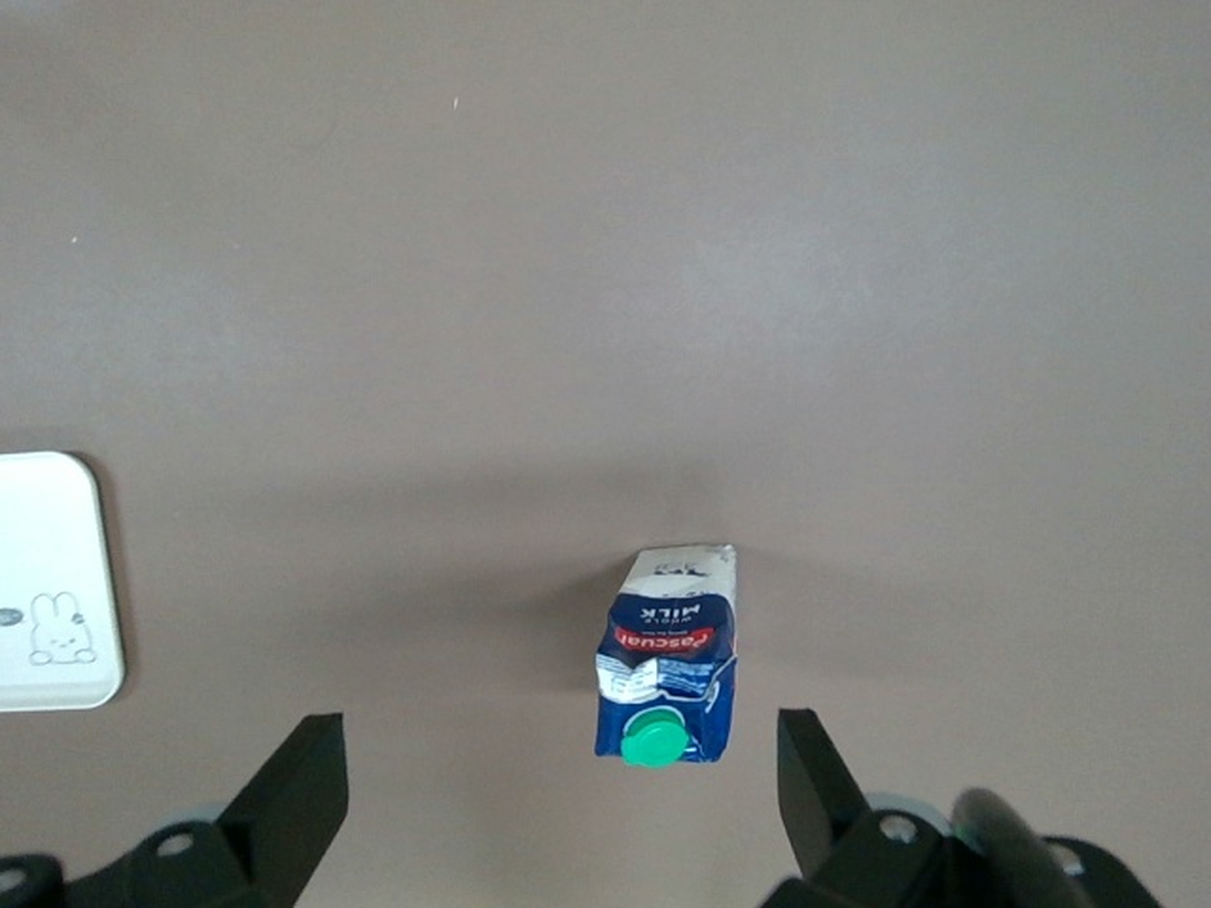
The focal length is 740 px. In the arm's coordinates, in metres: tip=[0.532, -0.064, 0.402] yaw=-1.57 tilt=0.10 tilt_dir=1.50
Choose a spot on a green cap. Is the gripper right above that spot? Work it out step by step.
Green cap: pixel (653, 738)
Spot straight below the gripper: (645, 478)
Error right in the image: about 0.013 m
Error up in the image: about -0.102 m
Image right, in the arm's axes = (cos(yaw), sin(yaw)) = (cos(-1.57), sin(-1.57)) = (0.001, -1.000)
Image up, in the arm's axes = (-sin(yaw), cos(yaw)) = (1.000, 0.001)
Move = error right * image right + error up * image up = 0.013 * (0.001, -1.000) + (-0.102) * (1.000, 0.001) = (-0.102, -0.013) m
Target = tip + move = (0.532, -0.064) + (-0.102, -0.013) = (0.430, -0.077) m
Distance to move = sqrt((-0.102)^2 + (-0.013)^2) = 0.103 m
Lined up (within 0.02 m)? 0.103 >= 0.02, so no
